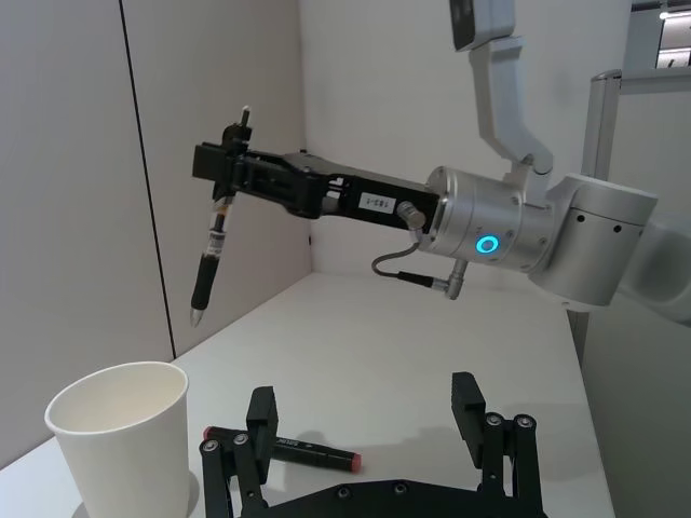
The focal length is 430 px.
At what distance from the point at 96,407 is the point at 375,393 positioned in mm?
285

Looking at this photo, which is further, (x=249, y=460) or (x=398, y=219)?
(x=398, y=219)

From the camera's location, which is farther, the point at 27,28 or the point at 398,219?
the point at 27,28

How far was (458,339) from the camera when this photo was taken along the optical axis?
0.626m

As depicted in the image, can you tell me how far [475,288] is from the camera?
831mm

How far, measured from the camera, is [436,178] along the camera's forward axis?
27.7 centimetres

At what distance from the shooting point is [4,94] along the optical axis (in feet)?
1.167

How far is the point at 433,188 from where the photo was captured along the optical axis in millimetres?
276

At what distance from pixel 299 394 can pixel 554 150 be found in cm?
54.7

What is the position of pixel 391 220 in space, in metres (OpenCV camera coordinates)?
(0.027, -0.020, 0.262)

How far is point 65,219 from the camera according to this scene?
411 millimetres

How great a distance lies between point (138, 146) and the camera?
48.3cm

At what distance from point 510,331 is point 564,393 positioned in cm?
16.5

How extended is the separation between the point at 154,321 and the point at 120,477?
279 mm

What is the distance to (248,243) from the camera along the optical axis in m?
0.698

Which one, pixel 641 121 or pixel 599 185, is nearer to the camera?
pixel 599 185

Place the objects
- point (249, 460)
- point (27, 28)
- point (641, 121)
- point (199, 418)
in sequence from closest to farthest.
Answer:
1. point (249, 460)
2. point (27, 28)
3. point (199, 418)
4. point (641, 121)

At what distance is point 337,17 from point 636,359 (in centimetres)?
76.0

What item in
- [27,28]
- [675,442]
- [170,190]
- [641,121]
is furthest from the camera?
[675,442]

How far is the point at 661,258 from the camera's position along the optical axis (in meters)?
0.289

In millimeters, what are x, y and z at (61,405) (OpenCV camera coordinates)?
(-194, 103, 284)

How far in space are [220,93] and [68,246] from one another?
0.303m

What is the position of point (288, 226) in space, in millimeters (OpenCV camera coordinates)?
(-113, -51, 812)
